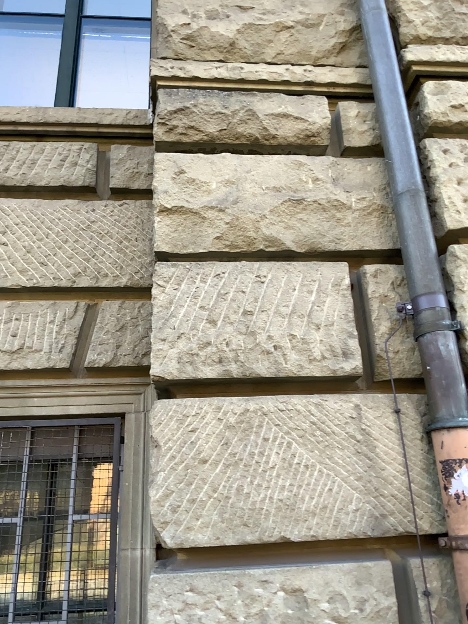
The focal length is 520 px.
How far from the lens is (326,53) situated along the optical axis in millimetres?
2436

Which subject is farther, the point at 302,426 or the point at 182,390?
the point at 182,390

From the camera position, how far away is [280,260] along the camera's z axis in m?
1.93

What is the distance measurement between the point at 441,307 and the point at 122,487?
1371 mm

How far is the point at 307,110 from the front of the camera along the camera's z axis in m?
2.20

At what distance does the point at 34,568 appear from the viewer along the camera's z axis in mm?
2111

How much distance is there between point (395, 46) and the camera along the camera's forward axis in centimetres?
230

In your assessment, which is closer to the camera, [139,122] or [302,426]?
[302,426]

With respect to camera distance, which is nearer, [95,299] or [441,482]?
[441,482]

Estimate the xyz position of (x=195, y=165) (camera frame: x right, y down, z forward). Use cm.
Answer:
(-15, -56, 207)

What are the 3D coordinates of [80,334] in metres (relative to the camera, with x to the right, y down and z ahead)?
(-0.63, 0.12, 2.14)

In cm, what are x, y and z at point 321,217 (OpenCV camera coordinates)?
(35, -35, 203)

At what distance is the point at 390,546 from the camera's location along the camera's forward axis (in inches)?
65.4

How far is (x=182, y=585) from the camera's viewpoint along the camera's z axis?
1479 millimetres

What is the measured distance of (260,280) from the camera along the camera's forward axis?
1869mm

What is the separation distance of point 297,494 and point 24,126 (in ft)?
6.93

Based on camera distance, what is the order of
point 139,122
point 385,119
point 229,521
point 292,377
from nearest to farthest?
point 229,521, point 292,377, point 385,119, point 139,122

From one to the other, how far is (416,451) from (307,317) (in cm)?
57

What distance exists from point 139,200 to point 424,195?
4.13 ft

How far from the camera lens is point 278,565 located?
154cm

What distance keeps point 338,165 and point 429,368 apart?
0.92m

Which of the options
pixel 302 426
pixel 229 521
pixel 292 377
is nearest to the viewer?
pixel 229 521

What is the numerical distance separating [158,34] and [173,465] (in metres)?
1.93
